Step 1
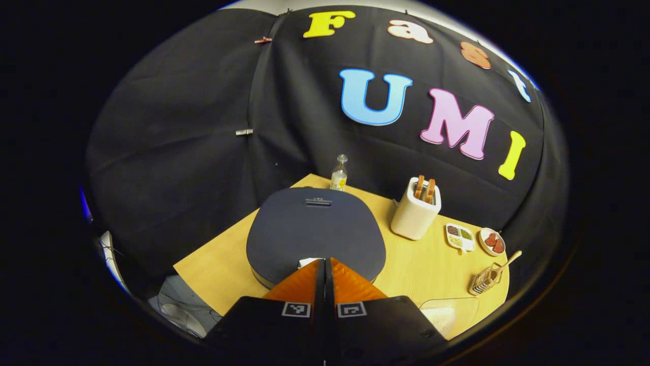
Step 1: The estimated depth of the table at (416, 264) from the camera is 0.392 m.
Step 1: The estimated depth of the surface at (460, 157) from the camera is 0.577 m.
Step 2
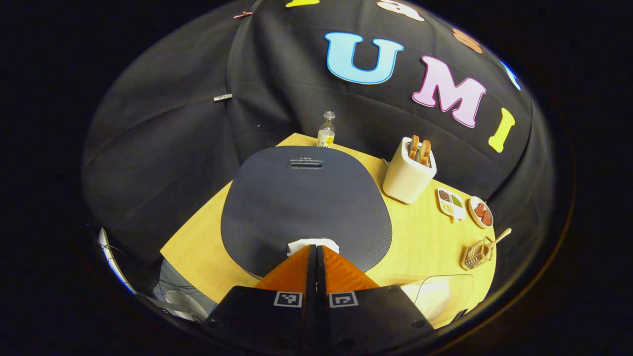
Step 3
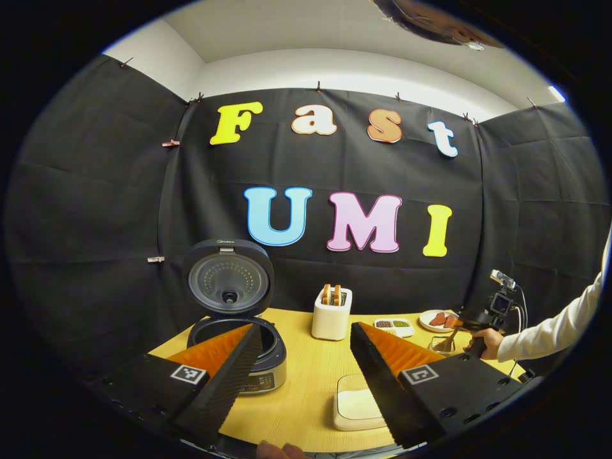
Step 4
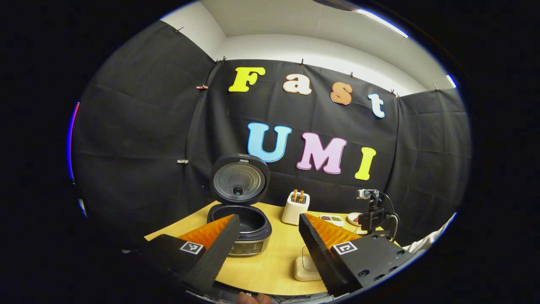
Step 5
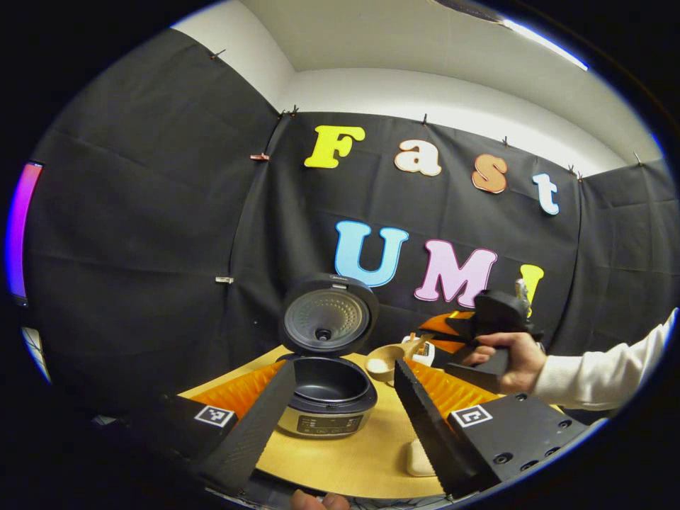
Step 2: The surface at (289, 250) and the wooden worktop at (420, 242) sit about 0.398 m from each other.
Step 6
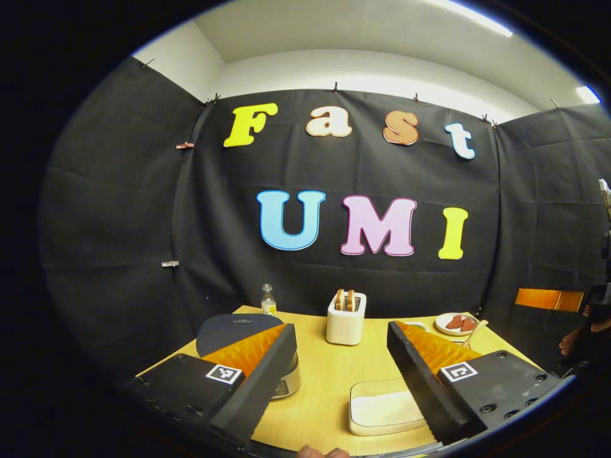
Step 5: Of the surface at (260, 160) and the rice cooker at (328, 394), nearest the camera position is the rice cooker at (328, 394).
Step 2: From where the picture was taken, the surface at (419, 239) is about 0.368 m away.
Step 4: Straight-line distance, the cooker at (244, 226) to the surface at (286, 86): 1.160 m.
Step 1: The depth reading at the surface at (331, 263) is 0.138 m.
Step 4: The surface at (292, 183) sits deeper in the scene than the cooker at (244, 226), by 0.515 m.
